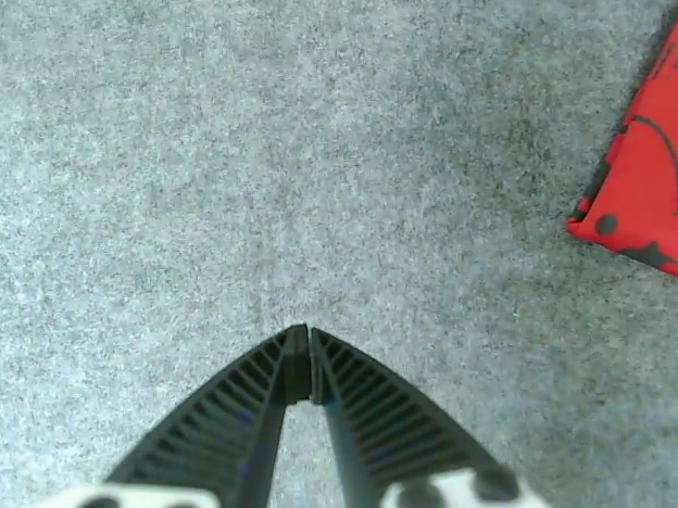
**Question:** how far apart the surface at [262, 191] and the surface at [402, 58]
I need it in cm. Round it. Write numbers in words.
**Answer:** Ten centimetres.

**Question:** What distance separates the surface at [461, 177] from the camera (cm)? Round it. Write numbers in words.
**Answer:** Twenty-six centimetres.

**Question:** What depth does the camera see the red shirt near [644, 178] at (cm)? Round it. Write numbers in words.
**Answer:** Twenty-four centimetres.

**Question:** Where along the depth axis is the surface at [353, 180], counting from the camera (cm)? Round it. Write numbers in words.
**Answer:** Twenty-six centimetres.

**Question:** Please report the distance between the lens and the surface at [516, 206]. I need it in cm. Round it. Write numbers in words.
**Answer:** Twenty-six centimetres.

